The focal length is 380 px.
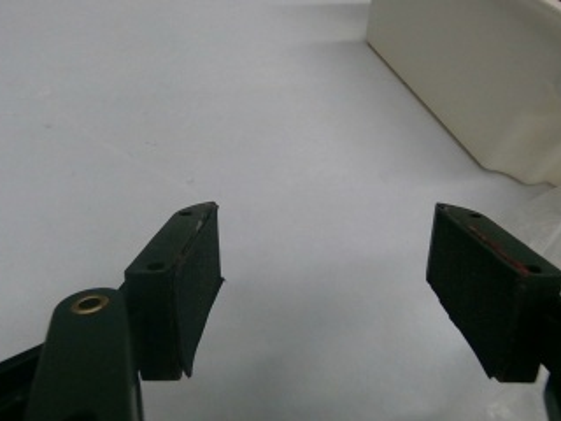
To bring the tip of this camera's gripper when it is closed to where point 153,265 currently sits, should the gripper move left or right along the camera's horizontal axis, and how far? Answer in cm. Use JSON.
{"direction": "left", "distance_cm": 3.6}

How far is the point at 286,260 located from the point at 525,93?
124 mm

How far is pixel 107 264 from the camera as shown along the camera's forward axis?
5.66 inches

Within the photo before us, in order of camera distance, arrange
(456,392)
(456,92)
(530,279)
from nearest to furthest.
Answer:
(530,279), (456,392), (456,92)

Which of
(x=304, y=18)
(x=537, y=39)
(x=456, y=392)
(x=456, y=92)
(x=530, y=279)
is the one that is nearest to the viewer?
(x=530, y=279)

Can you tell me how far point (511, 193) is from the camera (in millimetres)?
186

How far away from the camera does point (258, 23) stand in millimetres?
276

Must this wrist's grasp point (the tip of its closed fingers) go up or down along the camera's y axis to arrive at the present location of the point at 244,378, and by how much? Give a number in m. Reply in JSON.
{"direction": "down", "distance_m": 0.046}

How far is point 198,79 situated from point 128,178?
0.084m

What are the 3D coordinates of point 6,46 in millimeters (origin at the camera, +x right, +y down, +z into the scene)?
(-163, -97, 229)

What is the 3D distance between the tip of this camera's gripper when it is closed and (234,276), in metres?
0.047

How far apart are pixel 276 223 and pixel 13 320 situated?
0.099 meters

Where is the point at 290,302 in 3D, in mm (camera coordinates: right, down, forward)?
(4, 34, 140)

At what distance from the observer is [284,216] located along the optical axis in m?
0.165

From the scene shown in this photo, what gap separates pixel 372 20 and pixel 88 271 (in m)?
0.232

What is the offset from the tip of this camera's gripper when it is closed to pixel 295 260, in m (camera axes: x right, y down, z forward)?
(-0.006, 0.012, 0.038)

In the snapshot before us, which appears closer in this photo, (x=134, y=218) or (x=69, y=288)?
(x=69, y=288)

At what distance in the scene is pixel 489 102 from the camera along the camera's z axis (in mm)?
178

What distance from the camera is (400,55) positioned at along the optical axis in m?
0.236

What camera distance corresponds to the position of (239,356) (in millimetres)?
126

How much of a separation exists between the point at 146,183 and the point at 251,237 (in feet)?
0.179

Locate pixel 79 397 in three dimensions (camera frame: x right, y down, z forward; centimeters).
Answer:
(-2.5, 2.3, 4.8)

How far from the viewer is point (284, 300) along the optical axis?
14.0 cm

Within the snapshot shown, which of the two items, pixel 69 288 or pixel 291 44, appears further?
pixel 291 44

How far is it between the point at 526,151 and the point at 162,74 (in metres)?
0.199

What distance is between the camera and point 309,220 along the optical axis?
0.541 ft

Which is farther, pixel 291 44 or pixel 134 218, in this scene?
pixel 291 44
